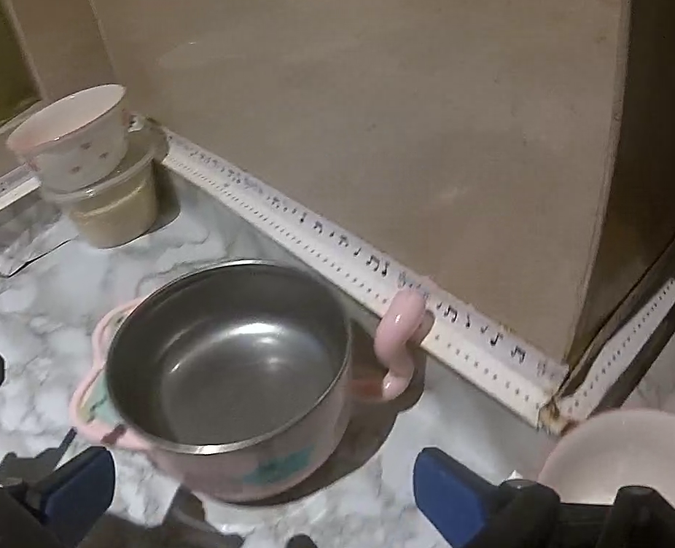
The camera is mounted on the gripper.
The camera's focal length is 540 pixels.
Operator: Estimate depth: the white floral bowl at column 78, row 135. I need it in cm. A rough figure will do. Tell me briefly.
Robot: The camera is 38 centimeters from the white floral bowl at column 78, row 135.
Operator: Which one is more in the foreground, pixel column 446, row 167 or pixel column 100, row 77? Tell me briefly.
Robot: pixel column 446, row 167
Operator: Which is the more distant of pixel column 552, row 260 and pixel column 502, row 541? Tell me briefly.
Robot: Pixel column 552, row 260 is farther.
